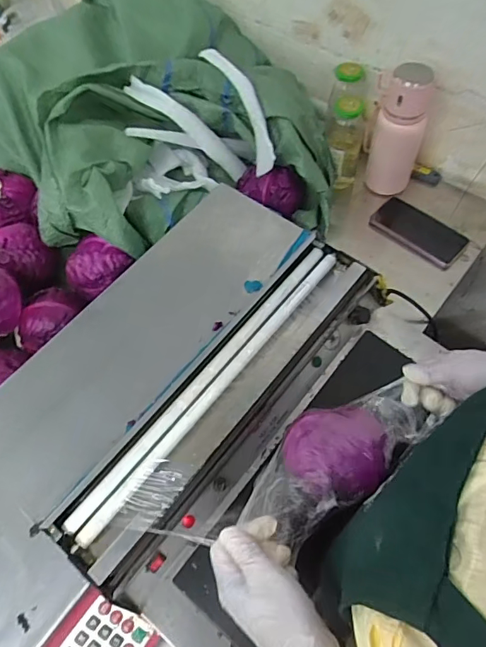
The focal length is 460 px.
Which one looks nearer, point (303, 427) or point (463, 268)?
point (303, 427)

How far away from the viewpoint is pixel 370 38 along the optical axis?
710 millimetres

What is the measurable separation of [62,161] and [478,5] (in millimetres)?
603

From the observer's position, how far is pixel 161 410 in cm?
52.1

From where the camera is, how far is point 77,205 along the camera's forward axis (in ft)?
2.131

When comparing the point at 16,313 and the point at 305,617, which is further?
the point at 16,313

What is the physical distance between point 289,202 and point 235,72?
21.3 centimetres

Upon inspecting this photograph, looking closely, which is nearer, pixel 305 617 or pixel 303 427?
pixel 305 617

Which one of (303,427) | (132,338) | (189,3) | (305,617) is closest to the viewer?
(305,617)

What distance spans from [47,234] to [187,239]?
0.218 m

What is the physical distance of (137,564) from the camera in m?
0.459

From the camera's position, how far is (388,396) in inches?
19.17

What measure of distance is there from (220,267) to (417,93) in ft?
1.260

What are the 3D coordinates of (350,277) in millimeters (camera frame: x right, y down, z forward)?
(137, -59, 586)

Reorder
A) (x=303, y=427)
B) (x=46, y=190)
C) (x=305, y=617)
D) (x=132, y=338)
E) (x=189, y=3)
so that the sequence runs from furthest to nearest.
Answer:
1. (x=189, y=3)
2. (x=46, y=190)
3. (x=132, y=338)
4. (x=303, y=427)
5. (x=305, y=617)

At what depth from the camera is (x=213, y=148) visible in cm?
76.4

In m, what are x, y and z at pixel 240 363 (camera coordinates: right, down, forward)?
(-0.003, 0.047, 0.544)

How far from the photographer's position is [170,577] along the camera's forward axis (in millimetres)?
490

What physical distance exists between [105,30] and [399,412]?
2.729 ft

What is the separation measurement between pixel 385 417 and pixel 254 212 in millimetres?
324

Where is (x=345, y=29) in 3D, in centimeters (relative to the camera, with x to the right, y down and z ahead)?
(15.9, -45.7, 71.2)

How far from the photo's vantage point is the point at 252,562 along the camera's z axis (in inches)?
14.49

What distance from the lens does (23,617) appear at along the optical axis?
1.571 feet
